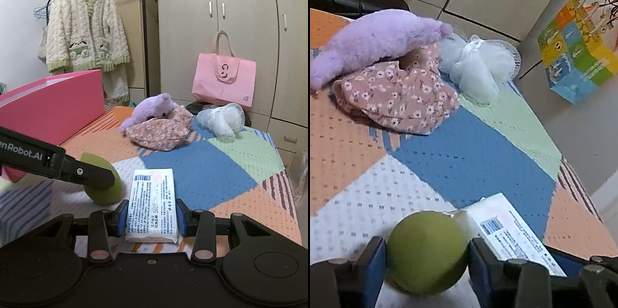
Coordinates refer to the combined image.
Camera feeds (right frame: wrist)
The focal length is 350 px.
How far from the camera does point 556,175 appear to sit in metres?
0.332

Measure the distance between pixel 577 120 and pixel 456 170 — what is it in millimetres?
791

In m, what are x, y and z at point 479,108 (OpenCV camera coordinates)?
(0.015, -0.045, 0.346)

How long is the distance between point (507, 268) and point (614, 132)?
2.718 ft

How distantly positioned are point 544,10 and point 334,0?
0.750 metres

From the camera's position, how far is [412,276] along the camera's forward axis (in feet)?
0.449

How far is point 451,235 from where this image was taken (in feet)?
0.466

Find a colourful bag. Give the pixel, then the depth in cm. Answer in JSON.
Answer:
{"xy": [581, 56], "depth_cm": 84.3}

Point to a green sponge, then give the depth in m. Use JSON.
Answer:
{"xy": [426, 260], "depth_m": 0.136}

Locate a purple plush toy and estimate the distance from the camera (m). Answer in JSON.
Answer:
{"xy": [373, 43], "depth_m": 0.230}

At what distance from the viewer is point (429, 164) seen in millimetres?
242

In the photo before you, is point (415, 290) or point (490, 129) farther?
point (490, 129)

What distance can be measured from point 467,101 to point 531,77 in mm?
904

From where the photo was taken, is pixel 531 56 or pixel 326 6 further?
pixel 531 56

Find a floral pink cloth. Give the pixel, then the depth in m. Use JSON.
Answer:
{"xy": [396, 96], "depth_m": 0.229}

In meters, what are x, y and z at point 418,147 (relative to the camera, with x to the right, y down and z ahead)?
(-0.032, -0.004, 0.249)

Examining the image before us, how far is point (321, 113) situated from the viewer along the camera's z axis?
22.1 cm

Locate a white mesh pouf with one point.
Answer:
(474,63)

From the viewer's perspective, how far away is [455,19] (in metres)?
1.102

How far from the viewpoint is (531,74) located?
3.910 feet

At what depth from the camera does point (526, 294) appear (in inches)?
3.26
